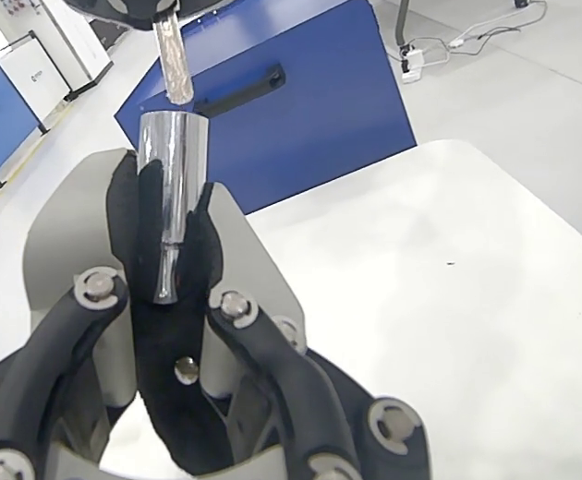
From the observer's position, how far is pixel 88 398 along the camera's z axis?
3.18 inches

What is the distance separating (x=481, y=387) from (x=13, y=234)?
3.170 meters

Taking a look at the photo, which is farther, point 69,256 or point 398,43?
point 398,43

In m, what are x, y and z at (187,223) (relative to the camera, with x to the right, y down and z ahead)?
(-0.028, -0.004, 0.120)

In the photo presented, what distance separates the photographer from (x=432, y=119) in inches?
75.23

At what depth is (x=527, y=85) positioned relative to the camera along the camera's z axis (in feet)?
6.010

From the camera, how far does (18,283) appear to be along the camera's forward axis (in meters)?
2.158

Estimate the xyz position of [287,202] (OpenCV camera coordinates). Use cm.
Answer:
(-0.5, -5.6, 68.1)

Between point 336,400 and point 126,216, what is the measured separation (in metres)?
0.068

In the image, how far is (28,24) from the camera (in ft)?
16.865

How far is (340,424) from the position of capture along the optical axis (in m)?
0.077

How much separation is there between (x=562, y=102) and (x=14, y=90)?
5248mm

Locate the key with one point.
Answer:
(171, 63)

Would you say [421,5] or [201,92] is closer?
[201,92]

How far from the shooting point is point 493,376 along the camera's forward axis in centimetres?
39.1

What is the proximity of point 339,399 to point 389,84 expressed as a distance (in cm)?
62.7

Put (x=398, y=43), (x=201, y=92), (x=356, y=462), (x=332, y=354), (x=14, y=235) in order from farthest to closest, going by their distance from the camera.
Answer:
1. (x=14, y=235)
2. (x=398, y=43)
3. (x=201, y=92)
4. (x=332, y=354)
5. (x=356, y=462)

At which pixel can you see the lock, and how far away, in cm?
(175, 177), 12.0 cm

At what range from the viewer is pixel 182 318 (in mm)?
114
